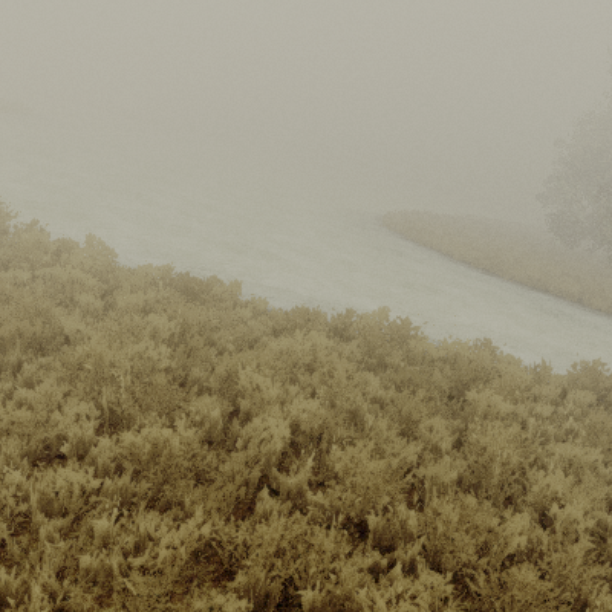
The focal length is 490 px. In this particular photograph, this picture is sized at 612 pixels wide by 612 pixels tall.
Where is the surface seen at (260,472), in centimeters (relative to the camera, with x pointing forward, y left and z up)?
(520, 43, -169)

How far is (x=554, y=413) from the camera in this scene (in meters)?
7.18

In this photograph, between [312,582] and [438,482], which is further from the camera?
[438,482]

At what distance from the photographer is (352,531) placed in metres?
4.58

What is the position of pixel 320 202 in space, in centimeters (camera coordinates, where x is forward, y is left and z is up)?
(3060, -105, 649)

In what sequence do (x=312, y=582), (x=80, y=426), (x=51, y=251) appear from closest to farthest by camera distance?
1. (x=312, y=582)
2. (x=80, y=426)
3. (x=51, y=251)

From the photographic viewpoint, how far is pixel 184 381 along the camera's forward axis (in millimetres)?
6482

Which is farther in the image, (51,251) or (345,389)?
(51,251)

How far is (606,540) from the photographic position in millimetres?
5116

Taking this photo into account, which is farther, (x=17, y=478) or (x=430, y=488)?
(x=430, y=488)

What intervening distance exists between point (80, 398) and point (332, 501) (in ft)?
9.48

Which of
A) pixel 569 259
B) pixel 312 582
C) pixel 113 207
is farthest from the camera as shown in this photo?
pixel 569 259

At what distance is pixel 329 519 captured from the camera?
4722 millimetres

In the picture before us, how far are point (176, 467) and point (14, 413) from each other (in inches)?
59.1

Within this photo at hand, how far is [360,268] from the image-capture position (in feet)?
53.2

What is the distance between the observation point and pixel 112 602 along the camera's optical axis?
348cm

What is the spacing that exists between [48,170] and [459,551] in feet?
70.8

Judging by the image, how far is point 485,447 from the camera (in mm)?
5705

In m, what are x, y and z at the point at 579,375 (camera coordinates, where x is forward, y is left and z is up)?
(8.58, -5.12, -1.31)

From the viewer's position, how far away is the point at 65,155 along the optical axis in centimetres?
2556

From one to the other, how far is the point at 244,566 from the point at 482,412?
3937 mm
